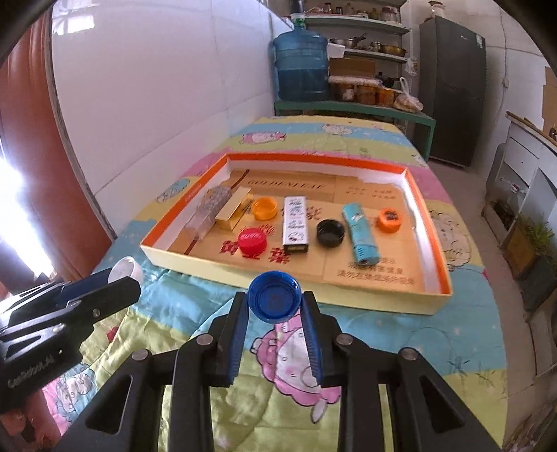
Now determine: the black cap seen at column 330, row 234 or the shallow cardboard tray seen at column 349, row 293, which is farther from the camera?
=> the black cap
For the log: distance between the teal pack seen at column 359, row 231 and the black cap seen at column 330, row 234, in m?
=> 0.031 meters
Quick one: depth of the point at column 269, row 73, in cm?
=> 83.5 centimeters
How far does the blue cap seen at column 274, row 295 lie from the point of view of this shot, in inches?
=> 4.9 inches
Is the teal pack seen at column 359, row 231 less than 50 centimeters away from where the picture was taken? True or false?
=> true
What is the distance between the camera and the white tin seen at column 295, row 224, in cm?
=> 22.8 centimeters
